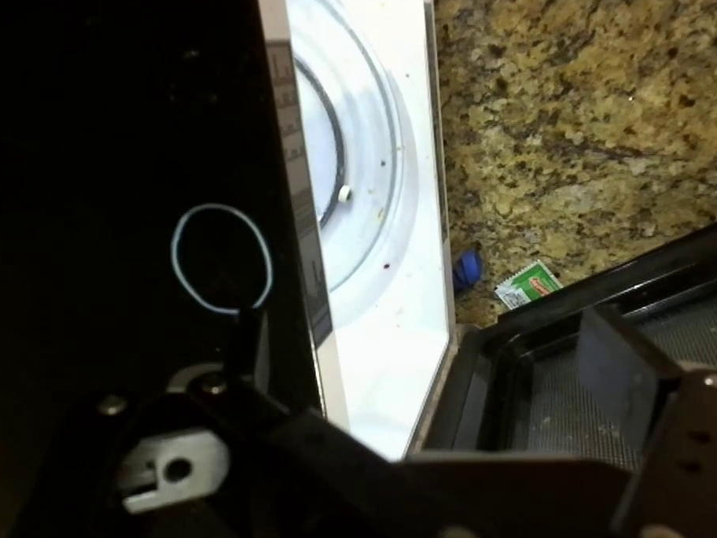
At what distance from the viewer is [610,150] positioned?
412 mm

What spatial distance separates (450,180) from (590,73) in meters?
0.118

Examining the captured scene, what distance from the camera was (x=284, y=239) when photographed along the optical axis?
180 mm

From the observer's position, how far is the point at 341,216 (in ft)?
1.385

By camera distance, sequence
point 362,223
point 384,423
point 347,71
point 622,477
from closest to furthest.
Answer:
1. point 622,477
2. point 384,423
3. point 347,71
4. point 362,223

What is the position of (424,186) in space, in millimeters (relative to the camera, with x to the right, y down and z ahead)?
(45, -57, 403)

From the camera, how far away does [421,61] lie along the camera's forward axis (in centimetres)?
37.4

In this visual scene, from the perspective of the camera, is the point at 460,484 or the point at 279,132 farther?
the point at 279,132

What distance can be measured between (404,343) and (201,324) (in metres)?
0.262

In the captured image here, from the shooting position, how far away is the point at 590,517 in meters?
0.086

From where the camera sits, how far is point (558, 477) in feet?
0.310

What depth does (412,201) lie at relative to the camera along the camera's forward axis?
40.6 cm

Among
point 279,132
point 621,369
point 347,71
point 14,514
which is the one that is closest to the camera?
point 621,369

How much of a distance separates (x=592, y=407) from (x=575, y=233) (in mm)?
162

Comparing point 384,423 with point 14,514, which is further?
point 384,423

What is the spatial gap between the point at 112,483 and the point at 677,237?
427 millimetres

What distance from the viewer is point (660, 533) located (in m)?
0.072

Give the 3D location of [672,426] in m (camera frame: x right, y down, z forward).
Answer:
(0.052, 0.026, 0.099)

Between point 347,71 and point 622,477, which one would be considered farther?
point 347,71

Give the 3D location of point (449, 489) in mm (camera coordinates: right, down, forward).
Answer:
(14, 33, 88)

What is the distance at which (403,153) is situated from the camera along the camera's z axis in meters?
0.393

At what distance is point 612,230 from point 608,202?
0.068 ft
